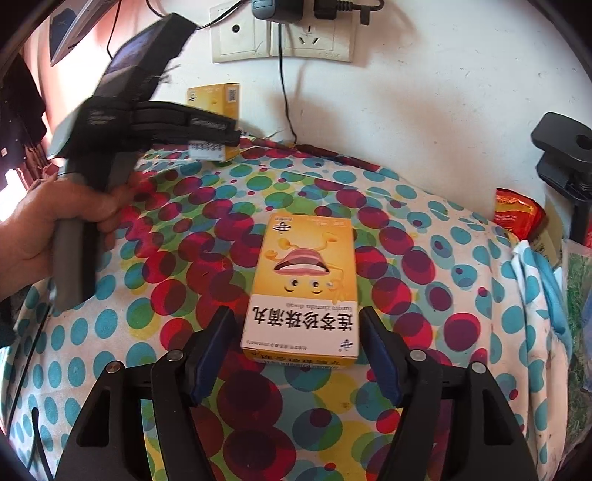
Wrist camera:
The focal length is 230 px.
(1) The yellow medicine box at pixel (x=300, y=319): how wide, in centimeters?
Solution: Looks like 5.0cm.
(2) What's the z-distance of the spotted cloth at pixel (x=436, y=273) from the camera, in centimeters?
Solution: Somewhere near 14.6cm.
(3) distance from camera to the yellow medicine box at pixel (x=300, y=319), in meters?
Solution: That's 0.098m.
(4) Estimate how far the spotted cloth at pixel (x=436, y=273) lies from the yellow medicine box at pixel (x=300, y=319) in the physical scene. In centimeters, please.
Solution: It's about 11.4cm.
